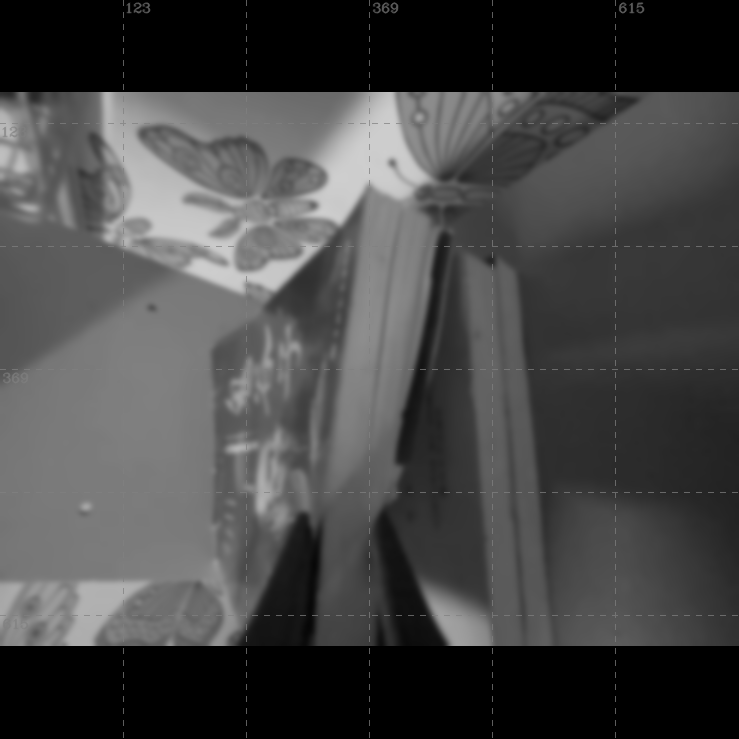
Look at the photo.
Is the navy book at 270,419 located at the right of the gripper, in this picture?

No.

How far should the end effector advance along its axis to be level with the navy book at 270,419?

0.056 metres.

